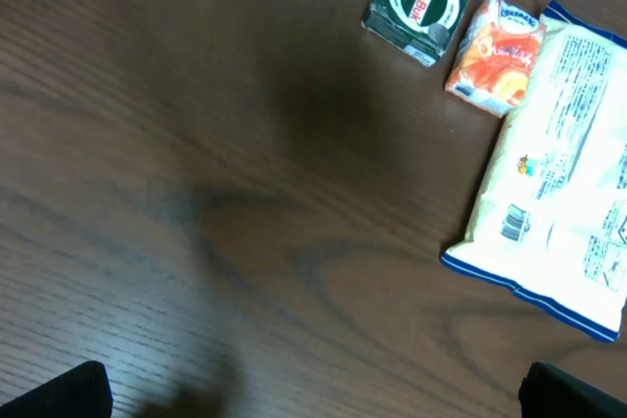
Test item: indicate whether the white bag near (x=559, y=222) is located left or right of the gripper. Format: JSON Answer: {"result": "right"}
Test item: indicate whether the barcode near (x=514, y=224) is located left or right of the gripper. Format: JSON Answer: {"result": "right"}
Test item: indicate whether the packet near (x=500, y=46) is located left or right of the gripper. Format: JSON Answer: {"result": "right"}
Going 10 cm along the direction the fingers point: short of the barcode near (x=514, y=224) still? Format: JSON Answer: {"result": true}
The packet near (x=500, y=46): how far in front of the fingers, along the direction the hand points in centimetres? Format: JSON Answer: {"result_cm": 25.9}
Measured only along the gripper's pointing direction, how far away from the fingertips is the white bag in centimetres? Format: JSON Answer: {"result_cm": 19.9}
